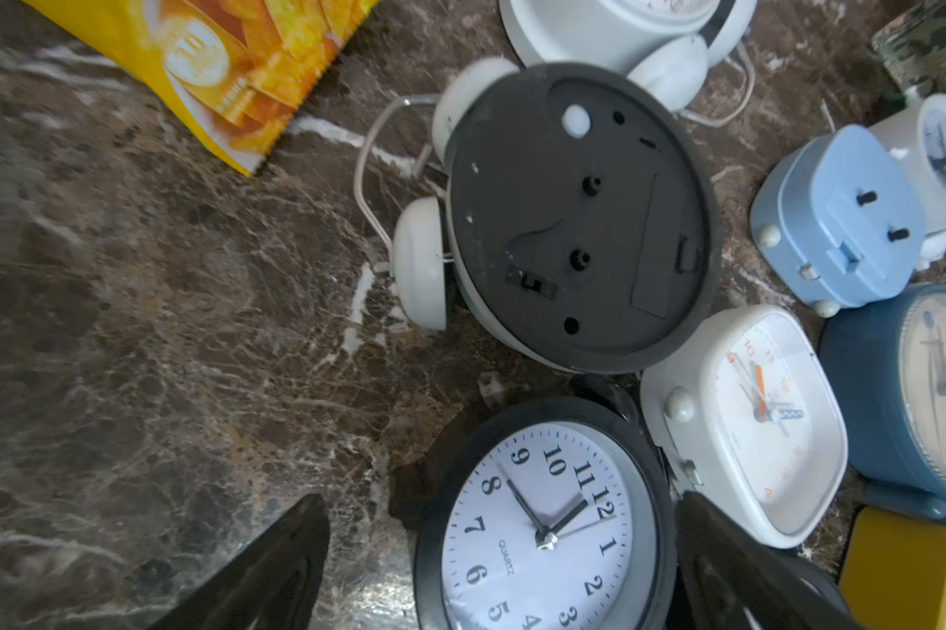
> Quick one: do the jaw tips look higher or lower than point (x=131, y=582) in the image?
The jaw tips are higher in the image.
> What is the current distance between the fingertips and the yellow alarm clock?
I estimate 255 millimetres.
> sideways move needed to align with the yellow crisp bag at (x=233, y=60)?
My estimate is 103 millimetres to the left.
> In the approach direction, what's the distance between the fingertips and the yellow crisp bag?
Around 100 millimetres forward.
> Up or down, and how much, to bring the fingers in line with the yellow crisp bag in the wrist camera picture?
109 millimetres up in the wrist view.
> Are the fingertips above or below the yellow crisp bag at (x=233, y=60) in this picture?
The fingertips appear below the yellow crisp bag at (x=233, y=60) in the picture.
